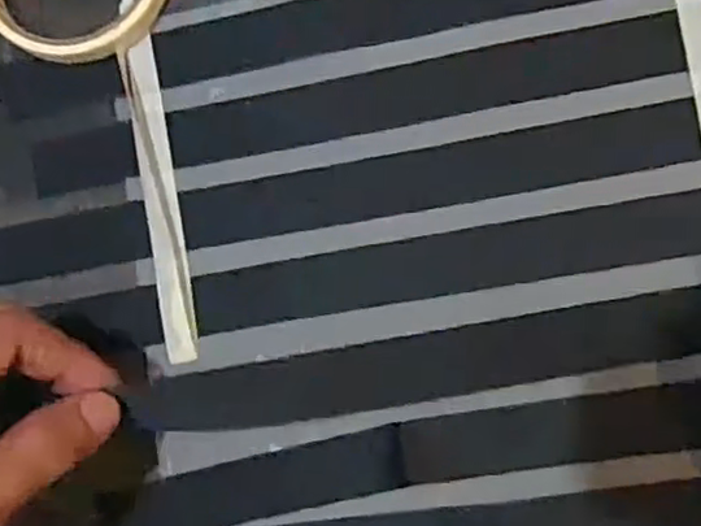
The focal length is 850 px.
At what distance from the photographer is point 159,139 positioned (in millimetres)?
362

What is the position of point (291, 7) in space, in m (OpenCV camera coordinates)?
(-0.026, -0.111, 0.370)

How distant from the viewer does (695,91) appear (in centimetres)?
33.9

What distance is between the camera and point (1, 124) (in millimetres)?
371

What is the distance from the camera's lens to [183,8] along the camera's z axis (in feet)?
1.22

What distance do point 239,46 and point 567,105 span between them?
0.467ft

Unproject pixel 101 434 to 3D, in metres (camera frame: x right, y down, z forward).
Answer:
(-0.088, 0.061, 0.296)

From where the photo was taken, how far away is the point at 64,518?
0.36m

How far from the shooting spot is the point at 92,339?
1.195 feet

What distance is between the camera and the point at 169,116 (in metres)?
0.36

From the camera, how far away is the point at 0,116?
1.217ft

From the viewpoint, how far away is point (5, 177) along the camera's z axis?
1.207ft

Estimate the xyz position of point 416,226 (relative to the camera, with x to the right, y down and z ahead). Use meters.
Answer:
(0.028, -0.015, 0.360)
